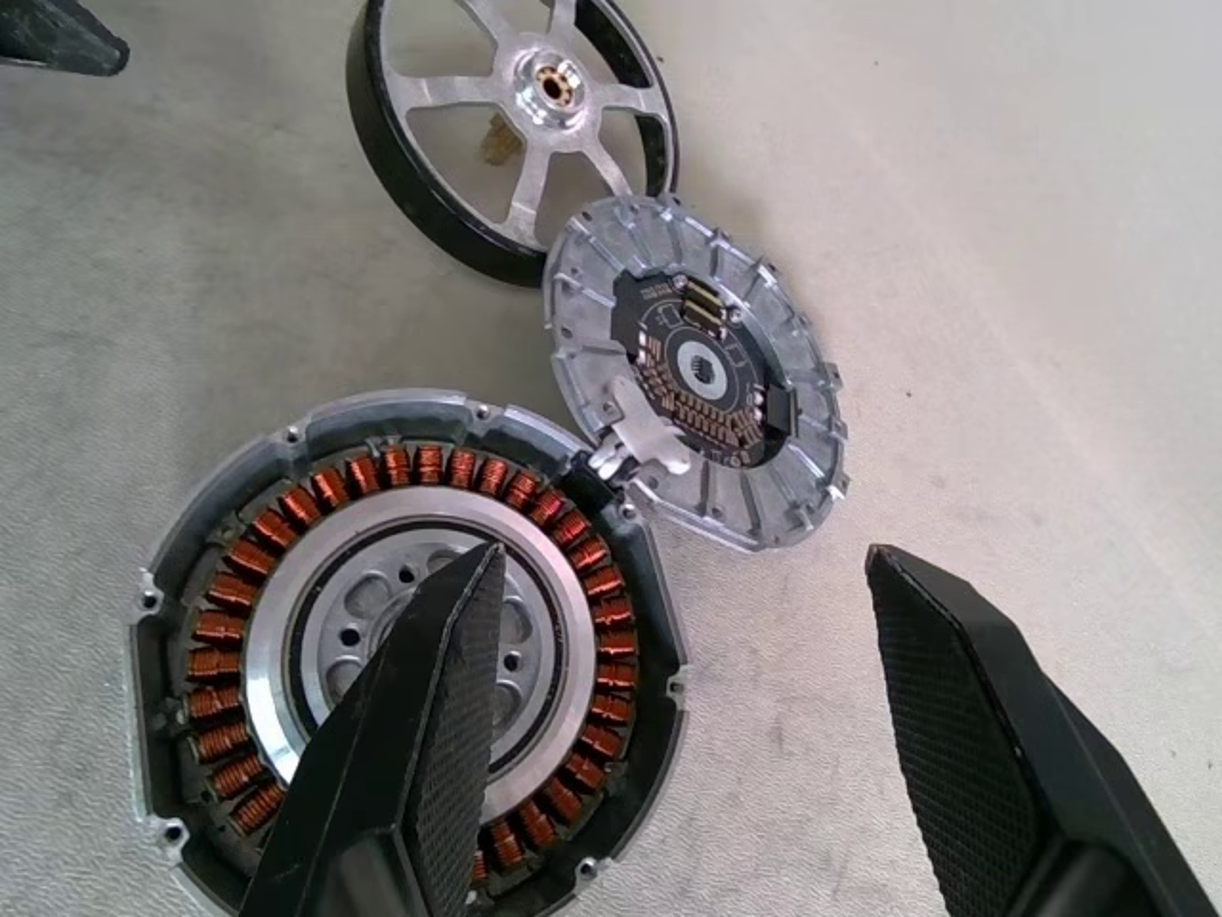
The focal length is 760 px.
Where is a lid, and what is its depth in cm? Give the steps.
Position in the image: (697, 383)
Endpoints: (626, 197), (766, 548)
Size in pixels = √((766 - 626)² + (548 - 197)²) = 378 px
True size ≈ 8.7 cm
Distance from the camera = focal length · true size / size in pixels = 760 · 8.7 / 378 = 17.5 cm
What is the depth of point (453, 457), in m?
0.14
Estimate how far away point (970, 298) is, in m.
0.25
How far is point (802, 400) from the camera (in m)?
0.20
